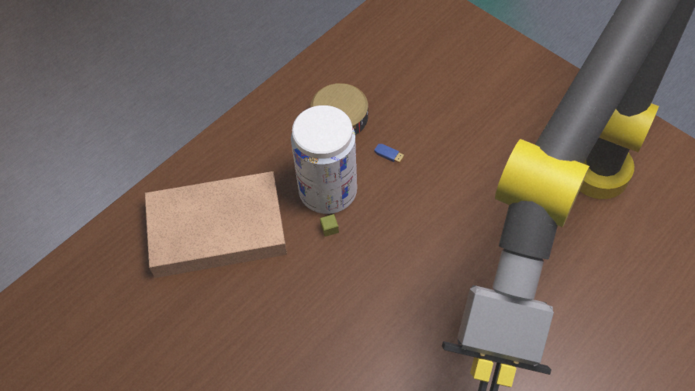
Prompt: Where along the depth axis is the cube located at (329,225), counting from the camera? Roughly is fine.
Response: Approximately 109 centimeters.

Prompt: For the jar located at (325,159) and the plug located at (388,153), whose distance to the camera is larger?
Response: My answer is the plug.

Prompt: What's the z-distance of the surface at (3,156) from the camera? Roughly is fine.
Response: 233 centimeters, roughly.

